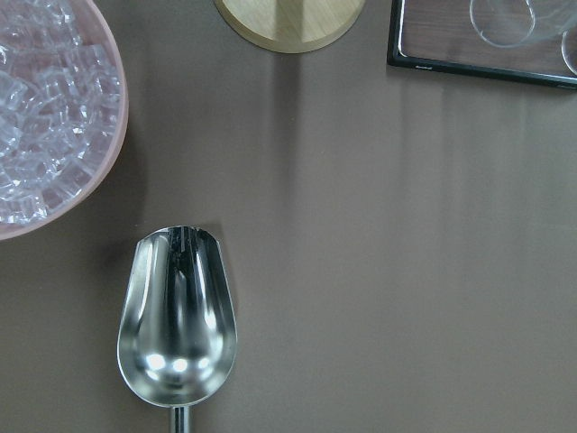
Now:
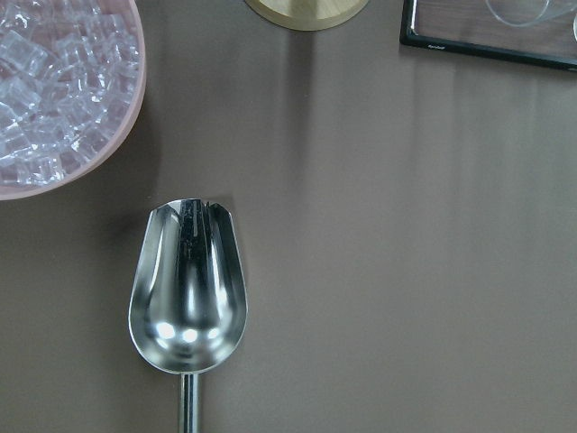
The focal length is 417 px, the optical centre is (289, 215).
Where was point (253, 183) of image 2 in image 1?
[241, 208]
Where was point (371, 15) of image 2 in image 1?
[358, 36]
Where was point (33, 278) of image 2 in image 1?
[20, 310]
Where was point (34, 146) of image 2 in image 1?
[16, 182]
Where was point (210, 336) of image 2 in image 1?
[201, 365]
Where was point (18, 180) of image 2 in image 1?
[0, 219]
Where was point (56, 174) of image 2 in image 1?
[38, 210]
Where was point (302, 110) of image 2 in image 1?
[289, 134]
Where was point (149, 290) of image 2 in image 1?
[137, 320]
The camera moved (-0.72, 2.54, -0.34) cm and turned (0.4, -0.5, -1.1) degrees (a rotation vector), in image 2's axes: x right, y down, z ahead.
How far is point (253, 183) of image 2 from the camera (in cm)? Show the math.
Same point in image 1: (241, 208)
Lens distortion: small
With the camera's turn undone = (241, 208) rotated by (-0.4, 0.5, 1.1) degrees = (245, 210)
Parallax in y = 210 - 183 = 27 px
Pixels from centre = 210 - 215 = -5 px
Depth = (focal length * move down - pixels from centre * move ahead) / parallax = (417 * 2.54 - (-5) * (-0.34)) / 27 = (1059.18 - 1.7) / 27 = 1057.48 / 27 = 39.2 cm
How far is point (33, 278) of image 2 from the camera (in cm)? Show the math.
Same point in image 1: (20, 310)
Lens distortion: small
With the camera's turn undone = (20, 310) rotated by (-0.4, 0.5, 1.1) degrees = (23, 307)
Parallax in y = 307 - 278 = 29 px
Pixels from centre = 307 - 215 = 92 px
Depth = (focal length * move down - pixels from centre * move ahead) / parallax = (417 * 2.54 - 92 * (-0.34)) / 29 = (1059.18 - (-31.28)) / 29 = 1090.46 / 29 = 37.6 cm
